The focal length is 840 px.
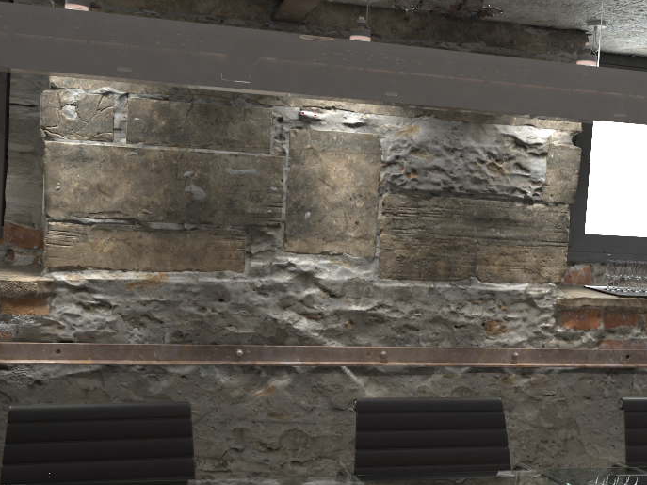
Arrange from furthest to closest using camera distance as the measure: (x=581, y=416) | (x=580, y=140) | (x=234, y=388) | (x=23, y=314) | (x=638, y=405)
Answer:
(x=580, y=140), (x=581, y=416), (x=234, y=388), (x=23, y=314), (x=638, y=405)

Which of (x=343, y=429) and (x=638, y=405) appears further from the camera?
(x=343, y=429)

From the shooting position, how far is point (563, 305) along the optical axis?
3.41 m

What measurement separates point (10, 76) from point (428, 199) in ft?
5.57

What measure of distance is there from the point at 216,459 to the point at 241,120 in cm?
127

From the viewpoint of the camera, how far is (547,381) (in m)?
3.44

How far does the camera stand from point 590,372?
347cm

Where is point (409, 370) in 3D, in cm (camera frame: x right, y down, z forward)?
(34, 51, 331)

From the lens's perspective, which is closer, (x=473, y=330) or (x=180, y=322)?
(x=180, y=322)

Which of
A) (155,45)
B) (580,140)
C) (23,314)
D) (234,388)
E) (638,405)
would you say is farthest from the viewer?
(580,140)

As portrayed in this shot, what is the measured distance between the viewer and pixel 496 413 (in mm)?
2547

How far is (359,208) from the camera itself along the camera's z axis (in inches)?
127

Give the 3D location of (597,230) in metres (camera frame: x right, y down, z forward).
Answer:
(1.29, -0.06, 3.88)

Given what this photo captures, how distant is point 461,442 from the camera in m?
2.50

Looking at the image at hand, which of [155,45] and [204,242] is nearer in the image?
[155,45]

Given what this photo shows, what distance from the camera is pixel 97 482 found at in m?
2.04

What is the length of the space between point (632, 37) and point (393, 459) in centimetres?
207

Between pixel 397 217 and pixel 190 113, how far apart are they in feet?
2.88

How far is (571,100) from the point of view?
1712 millimetres

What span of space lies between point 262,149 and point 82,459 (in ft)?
4.42

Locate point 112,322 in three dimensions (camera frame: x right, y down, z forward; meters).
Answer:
(-0.76, 0.29, 3.03)

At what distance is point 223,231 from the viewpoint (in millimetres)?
3103

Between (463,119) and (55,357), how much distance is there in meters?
1.77
